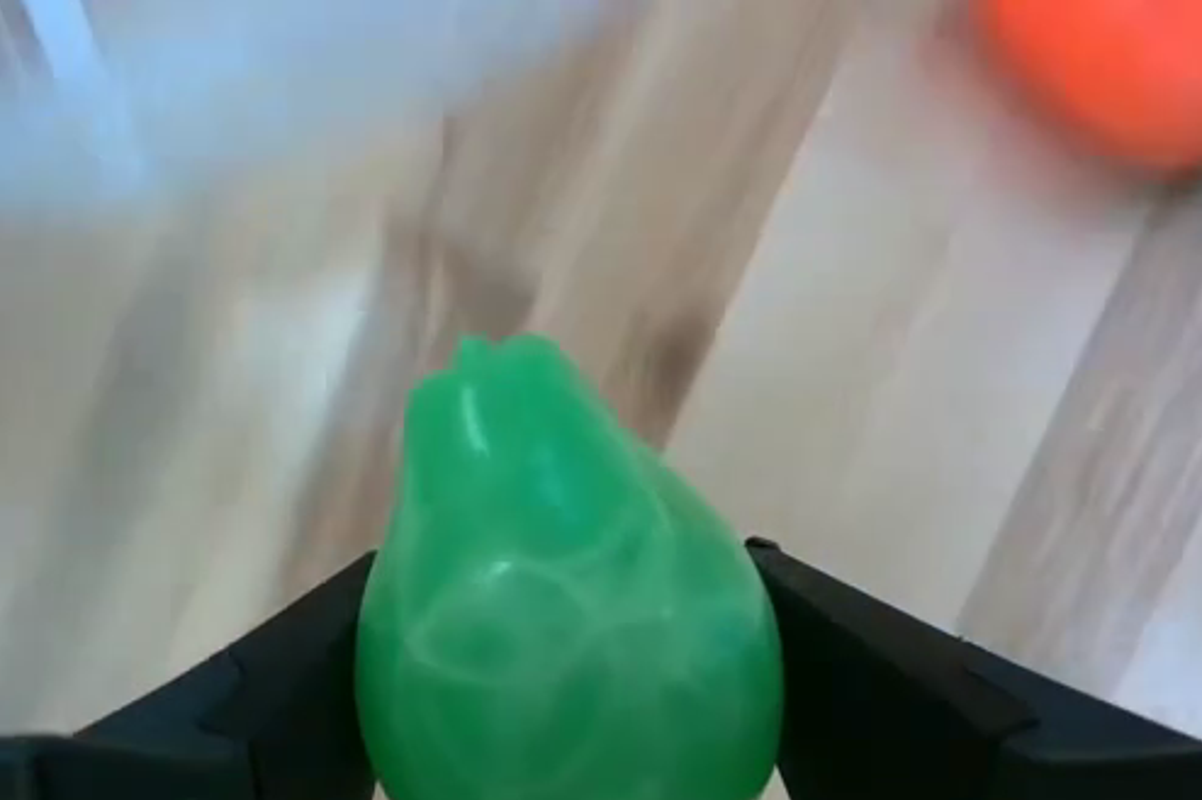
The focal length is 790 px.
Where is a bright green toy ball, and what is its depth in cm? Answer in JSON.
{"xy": [570, 682], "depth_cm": 7.2}
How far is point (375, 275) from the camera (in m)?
0.191
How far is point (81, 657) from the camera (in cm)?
19.3
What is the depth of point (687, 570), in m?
0.077
